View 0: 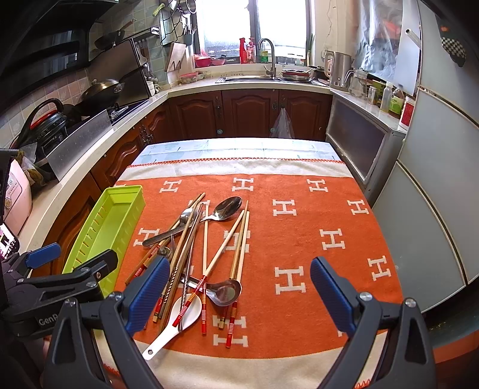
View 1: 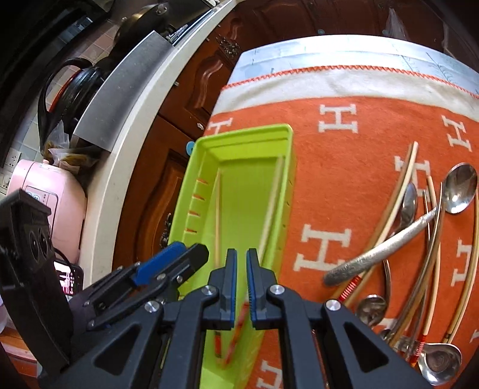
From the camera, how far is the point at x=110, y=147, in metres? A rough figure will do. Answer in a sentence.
The point at x=110, y=147 is at a depth of 0.26 m.

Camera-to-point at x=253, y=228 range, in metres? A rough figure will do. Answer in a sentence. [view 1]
Looking through the camera, the point at x=253, y=228 is about 0.19 m away.

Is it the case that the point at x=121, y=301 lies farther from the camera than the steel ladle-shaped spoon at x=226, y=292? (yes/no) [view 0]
No

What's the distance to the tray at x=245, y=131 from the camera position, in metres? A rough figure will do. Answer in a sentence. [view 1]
The tray at x=245, y=131 sits 0.17 m from the camera.

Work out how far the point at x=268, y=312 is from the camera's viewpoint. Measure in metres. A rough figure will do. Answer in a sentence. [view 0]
The z-distance from the camera to the point at x=268, y=312 is 0.22 m.

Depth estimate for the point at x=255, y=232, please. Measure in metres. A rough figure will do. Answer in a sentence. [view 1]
The photo places the point at x=255, y=232 at a depth of 0.19 m.

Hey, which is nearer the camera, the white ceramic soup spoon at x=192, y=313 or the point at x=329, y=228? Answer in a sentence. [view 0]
The nearer to the camera, of the white ceramic soup spoon at x=192, y=313 and the point at x=329, y=228, is the white ceramic soup spoon at x=192, y=313.

